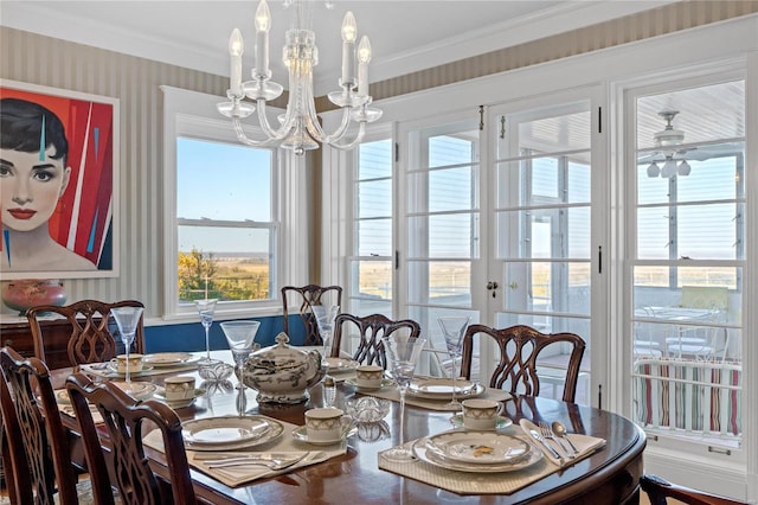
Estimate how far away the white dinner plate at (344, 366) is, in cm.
240.7
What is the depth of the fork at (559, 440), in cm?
147.7
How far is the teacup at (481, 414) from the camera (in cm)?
156.2
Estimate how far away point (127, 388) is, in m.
1.960
